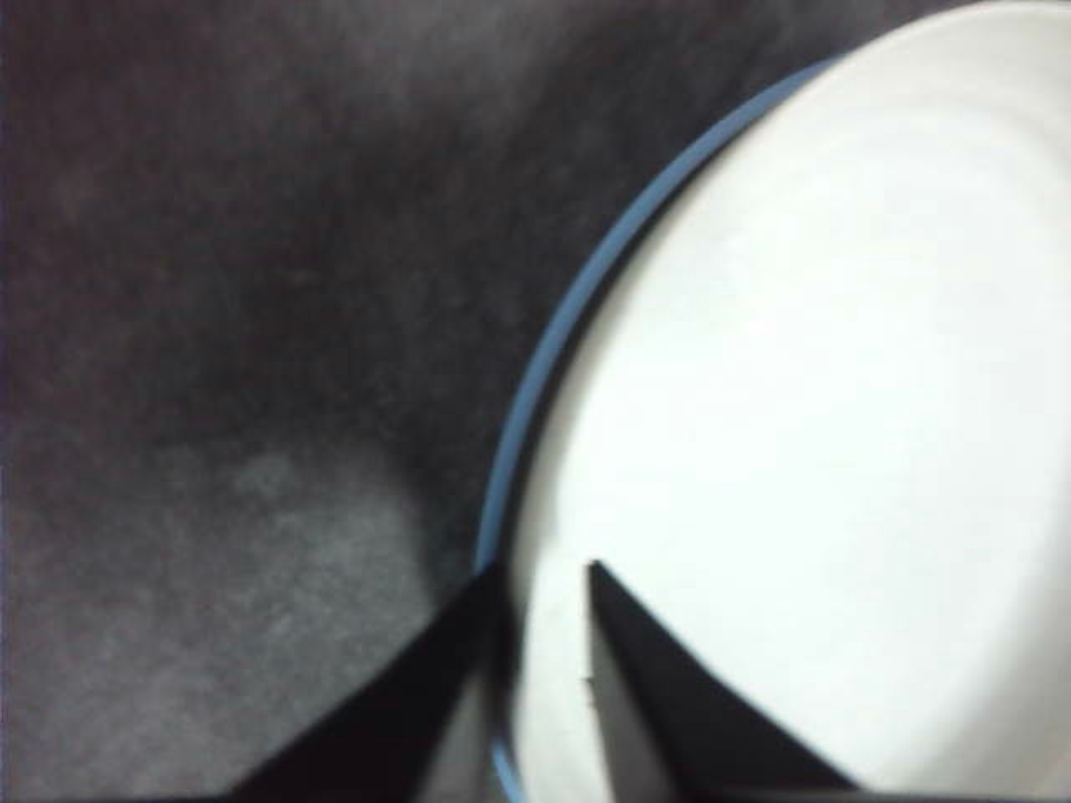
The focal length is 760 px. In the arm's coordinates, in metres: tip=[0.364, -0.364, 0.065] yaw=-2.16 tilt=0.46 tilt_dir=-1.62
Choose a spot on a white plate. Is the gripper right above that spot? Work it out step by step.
White plate: at (802, 419)
Where the gripper would land: (531, 565)
Gap right in the image: about 0.064 m
Gap up in the image: about 0.021 m
Image right, in the arm's axes = (cos(yaw), sin(yaw)) = (cos(-2.16), sin(-2.16)) = (-0.556, -0.831)
Image up, in the arm's axes = (-sin(yaw), cos(yaw)) = (0.831, -0.556)
Move = gap right * image right + gap up * image up = 0.064 * (-0.556, -0.831) + 0.021 * (0.831, -0.556) = (-0.018, -0.065) m
Target = tip + move = (0.364, -0.364) + (-0.018, -0.065) = (0.346, -0.429) m
Distance to move = sqrt((-0.018)^2 + (-0.065)^2) = 0.067 m
Lined up (within 0.02 m)? 0.067 >= 0.02, so no
